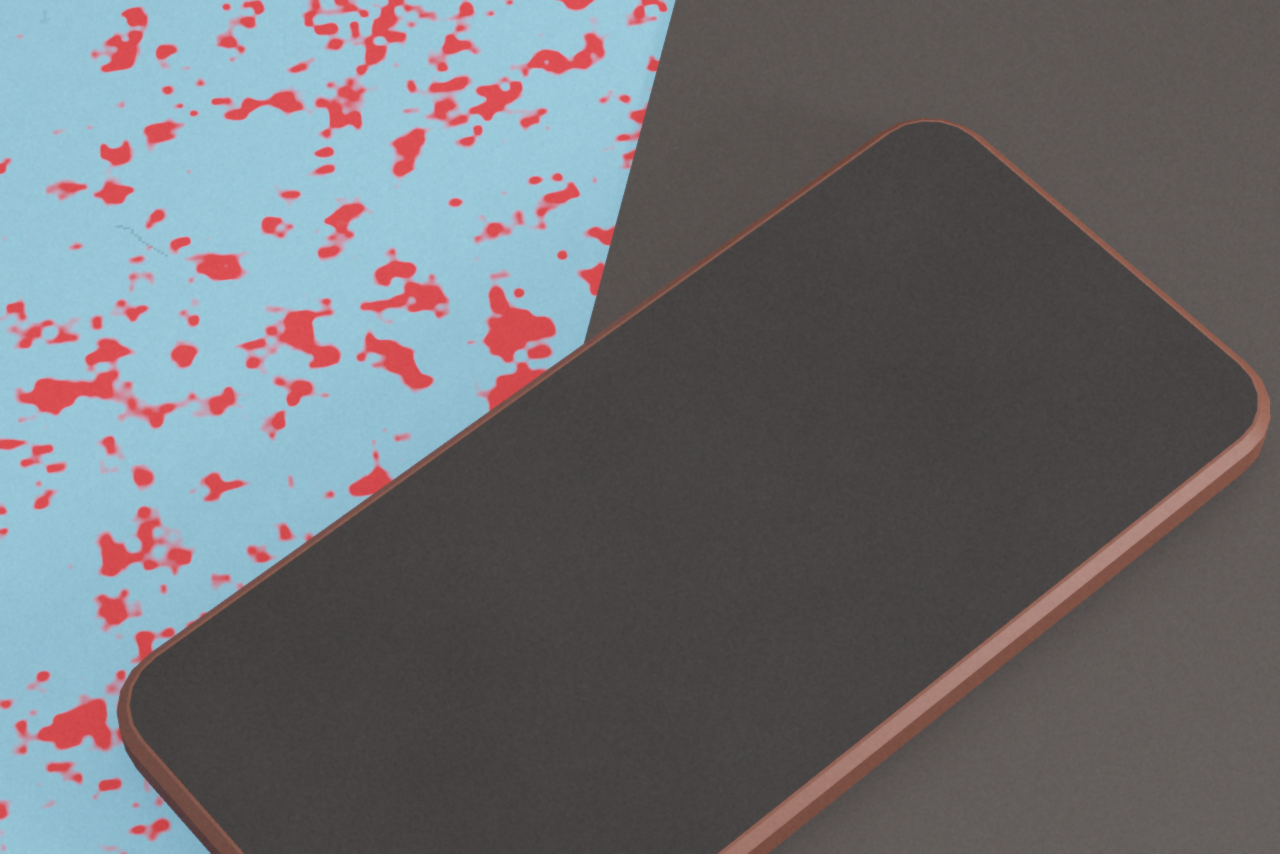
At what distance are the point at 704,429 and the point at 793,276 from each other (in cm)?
2.9

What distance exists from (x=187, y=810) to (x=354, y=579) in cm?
4.0

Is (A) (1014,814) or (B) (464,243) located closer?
(A) (1014,814)

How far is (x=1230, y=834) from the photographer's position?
446mm

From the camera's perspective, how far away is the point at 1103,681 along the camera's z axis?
45.9 cm

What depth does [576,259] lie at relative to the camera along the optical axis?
0.50 m

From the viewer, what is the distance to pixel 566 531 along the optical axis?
1.520 feet

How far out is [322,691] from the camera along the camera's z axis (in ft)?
1.48

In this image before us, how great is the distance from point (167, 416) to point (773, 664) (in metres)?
0.10

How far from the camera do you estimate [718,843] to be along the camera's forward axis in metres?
0.44

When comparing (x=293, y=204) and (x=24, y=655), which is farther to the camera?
(x=293, y=204)

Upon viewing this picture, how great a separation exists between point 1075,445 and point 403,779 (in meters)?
0.10

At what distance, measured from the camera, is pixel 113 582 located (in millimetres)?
470

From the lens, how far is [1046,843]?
44.6 cm

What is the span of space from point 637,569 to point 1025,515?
0.177 ft

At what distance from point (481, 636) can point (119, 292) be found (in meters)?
0.09

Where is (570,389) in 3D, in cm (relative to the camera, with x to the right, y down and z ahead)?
(-1.0, -0.5, 47.6)

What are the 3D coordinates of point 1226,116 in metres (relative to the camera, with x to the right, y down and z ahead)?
(0.089, -0.047, 0.511)

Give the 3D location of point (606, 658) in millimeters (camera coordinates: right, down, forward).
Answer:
(-4, 31, 452)

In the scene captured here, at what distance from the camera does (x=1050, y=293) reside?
48.4 centimetres

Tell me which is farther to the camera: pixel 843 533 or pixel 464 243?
pixel 464 243
